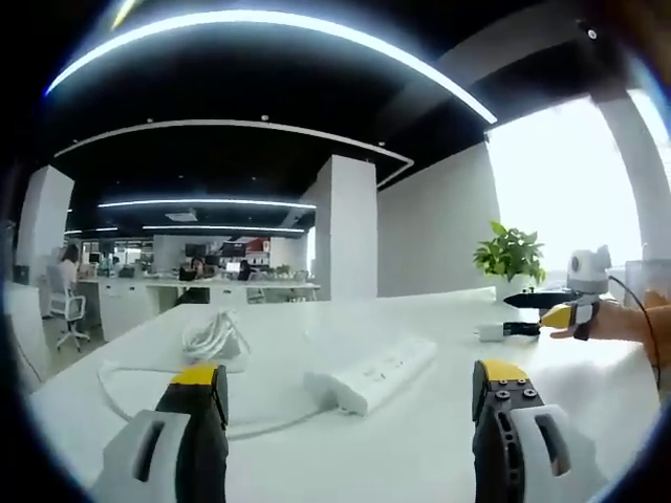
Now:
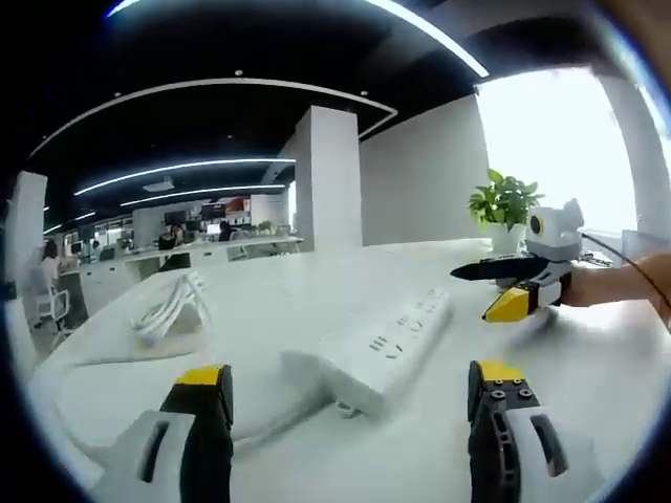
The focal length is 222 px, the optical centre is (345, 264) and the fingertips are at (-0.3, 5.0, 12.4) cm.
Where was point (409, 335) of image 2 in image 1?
[392, 369]
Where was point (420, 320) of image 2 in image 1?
[403, 360]
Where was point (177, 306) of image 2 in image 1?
[222, 338]
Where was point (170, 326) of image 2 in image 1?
[216, 352]
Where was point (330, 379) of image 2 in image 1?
[337, 391]
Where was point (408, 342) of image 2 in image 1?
[391, 372]
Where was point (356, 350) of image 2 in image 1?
[355, 374]
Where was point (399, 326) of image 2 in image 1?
[388, 363]
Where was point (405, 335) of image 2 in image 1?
[389, 369]
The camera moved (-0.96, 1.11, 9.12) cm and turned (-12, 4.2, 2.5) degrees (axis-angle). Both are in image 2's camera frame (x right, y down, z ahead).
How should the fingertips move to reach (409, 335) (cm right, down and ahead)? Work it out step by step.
In image 1: (392, 369)
Lens distortion: too large to triangulate
Estimated depth: about 16.4 cm
Right of the camera: about 5.0 cm
Down from the camera: about 5.6 cm
Offset = (right, down, depth) - fingertips = (5.0, 5.6, 16.4) - (-0.3, 5.0, 12.4) = (5.3, 0.6, 4.0) cm
Between the fingers? no
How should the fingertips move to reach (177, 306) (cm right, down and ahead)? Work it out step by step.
In image 1: (222, 338)
Lens distortion: too large to triangulate
Estimated depth: about 19.8 cm
Right of the camera: about -19.3 cm
Down from the camera: about 4.9 cm
Offset = (right, down, depth) - fingertips = (-19.3, 4.9, 19.8) - (-0.3, 5.0, 12.4) = (-19.0, -0.1, 7.4) cm
Between the fingers? no
